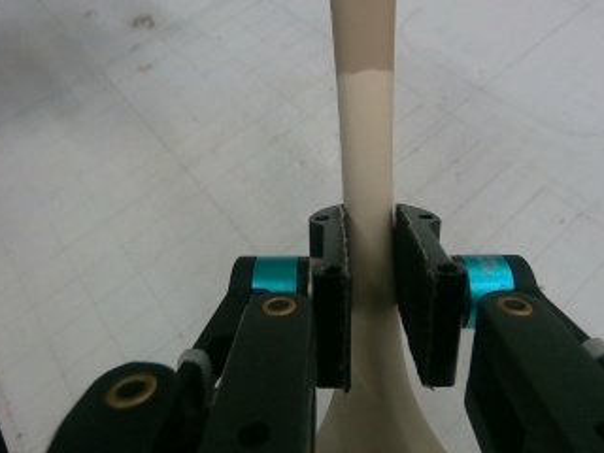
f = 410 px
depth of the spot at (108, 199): 23cm
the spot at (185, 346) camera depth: 17cm
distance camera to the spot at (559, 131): 20cm
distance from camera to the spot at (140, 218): 21cm
